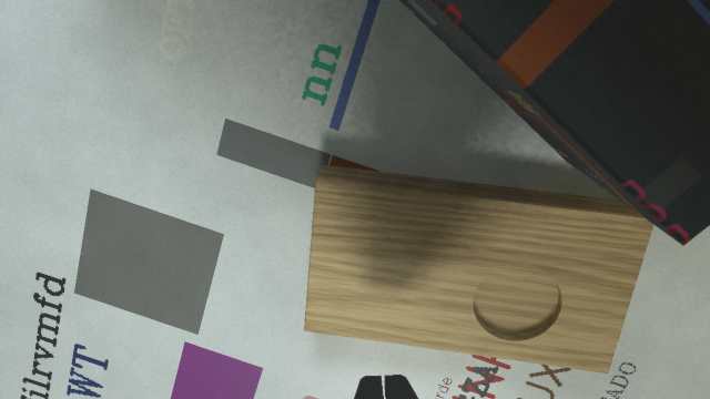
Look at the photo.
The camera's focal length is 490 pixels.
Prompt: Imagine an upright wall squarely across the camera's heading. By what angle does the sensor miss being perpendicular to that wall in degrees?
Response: 18

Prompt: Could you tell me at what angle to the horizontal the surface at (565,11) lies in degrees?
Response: 0

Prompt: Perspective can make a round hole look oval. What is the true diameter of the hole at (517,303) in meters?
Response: 0.023

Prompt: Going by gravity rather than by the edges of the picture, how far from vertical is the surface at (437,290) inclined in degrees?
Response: 90

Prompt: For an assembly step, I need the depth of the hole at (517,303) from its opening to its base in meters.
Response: 0.003

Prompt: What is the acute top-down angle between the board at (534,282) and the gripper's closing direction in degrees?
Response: 8

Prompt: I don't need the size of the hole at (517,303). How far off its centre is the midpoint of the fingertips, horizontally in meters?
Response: 0.037

